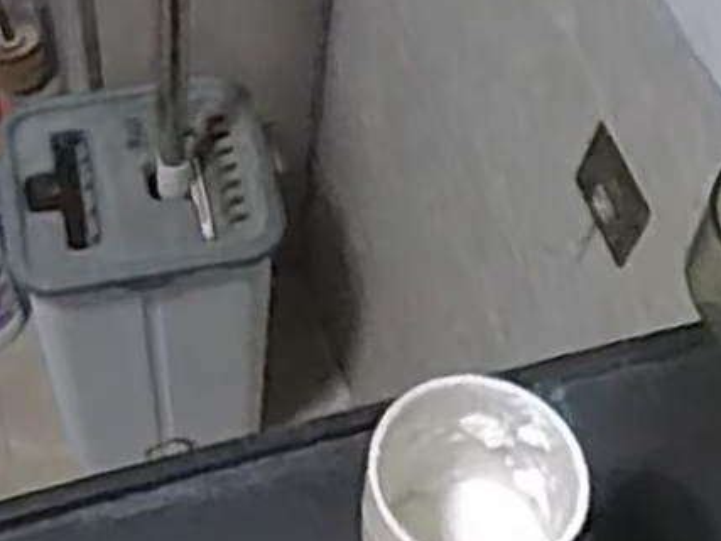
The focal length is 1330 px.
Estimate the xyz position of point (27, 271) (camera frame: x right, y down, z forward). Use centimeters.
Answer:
(-27.4, 0.2, 107.1)

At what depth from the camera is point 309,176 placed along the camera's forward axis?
145.1cm

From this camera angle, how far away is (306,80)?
4.465 feet

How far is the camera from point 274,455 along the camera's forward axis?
59.5 centimetres

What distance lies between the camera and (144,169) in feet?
3.796

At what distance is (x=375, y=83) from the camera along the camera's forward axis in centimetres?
118.3

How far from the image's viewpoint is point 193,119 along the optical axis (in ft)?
3.945

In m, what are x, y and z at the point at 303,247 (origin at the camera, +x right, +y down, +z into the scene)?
(-0.068, -0.026, 1.526)

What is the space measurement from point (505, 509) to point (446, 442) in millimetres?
58

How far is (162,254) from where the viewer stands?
1096 millimetres

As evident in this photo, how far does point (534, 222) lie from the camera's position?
0.885 metres

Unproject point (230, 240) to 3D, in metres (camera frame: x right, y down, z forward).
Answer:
(-0.111, -0.025, 1.125)

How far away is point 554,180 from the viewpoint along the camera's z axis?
33.13 inches
